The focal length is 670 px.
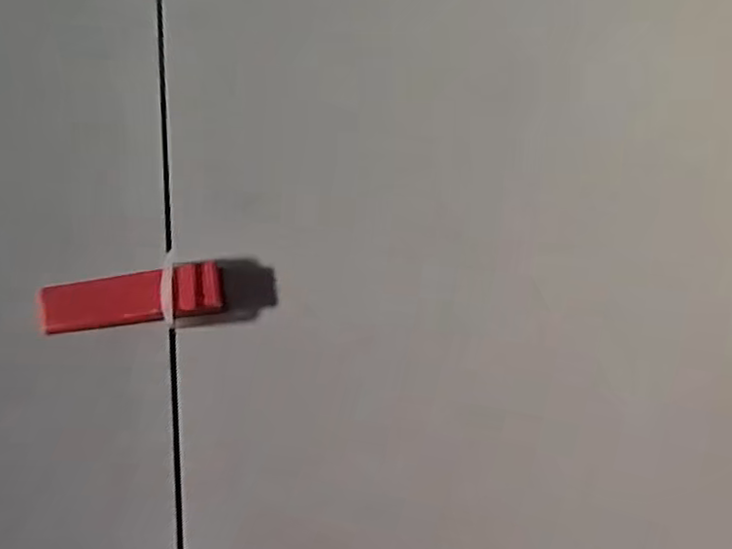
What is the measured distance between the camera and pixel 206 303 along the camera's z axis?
0.28 m

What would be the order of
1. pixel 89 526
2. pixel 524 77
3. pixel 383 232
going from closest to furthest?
pixel 89 526 < pixel 383 232 < pixel 524 77

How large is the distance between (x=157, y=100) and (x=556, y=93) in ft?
0.70

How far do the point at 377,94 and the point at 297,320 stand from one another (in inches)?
4.60

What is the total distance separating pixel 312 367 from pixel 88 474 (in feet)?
0.34

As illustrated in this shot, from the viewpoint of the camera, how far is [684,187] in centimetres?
39.2

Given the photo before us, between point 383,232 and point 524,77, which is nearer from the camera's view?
point 383,232

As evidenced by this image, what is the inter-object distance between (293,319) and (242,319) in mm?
24

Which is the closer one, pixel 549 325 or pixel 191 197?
pixel 191 197

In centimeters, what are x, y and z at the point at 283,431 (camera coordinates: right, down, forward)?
(-3.8, 7.2, 30.5)

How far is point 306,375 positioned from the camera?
31.2 centimetres

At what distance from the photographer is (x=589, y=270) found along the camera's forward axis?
379 mm

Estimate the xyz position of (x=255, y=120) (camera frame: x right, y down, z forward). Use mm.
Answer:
(-58, -81, 351)

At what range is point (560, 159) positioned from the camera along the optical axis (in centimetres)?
36.8

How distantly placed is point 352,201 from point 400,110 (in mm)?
55

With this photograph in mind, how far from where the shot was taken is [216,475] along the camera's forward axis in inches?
11.21

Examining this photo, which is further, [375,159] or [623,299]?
[623,299]

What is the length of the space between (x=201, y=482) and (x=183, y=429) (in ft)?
0.08

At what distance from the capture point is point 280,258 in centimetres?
30.4

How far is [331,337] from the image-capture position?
1.042 feet

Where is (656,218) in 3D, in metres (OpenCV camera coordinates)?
(0.170, -0.033, 0.390)

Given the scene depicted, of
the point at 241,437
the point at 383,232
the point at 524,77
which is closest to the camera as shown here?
the point at 241,437

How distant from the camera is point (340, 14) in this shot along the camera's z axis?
1.407 ft
